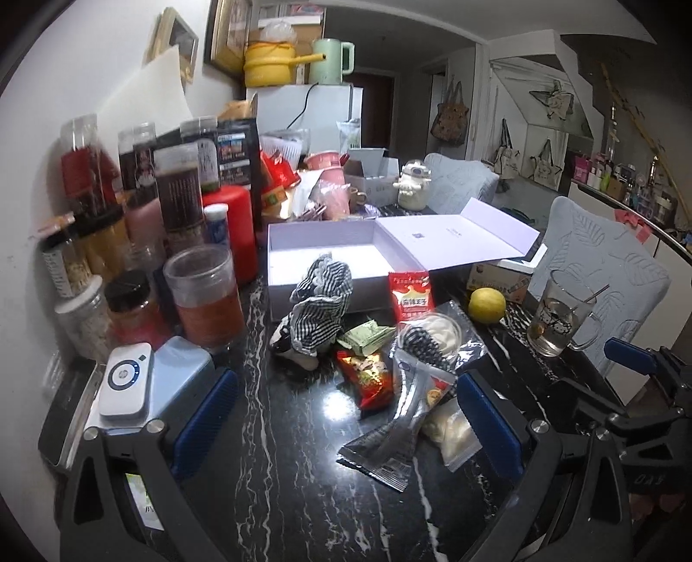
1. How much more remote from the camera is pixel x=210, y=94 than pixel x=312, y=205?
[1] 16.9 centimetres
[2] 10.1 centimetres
2
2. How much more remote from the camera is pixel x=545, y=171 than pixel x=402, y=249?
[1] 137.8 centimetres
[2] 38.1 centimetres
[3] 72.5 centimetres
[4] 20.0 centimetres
1
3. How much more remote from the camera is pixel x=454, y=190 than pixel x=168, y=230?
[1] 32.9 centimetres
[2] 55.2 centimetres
2
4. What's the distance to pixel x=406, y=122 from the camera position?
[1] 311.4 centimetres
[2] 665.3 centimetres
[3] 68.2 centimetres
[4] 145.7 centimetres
1
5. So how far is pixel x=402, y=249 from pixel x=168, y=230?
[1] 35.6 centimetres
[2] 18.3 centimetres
1
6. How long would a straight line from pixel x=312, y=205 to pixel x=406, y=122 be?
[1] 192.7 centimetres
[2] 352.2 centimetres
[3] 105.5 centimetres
2
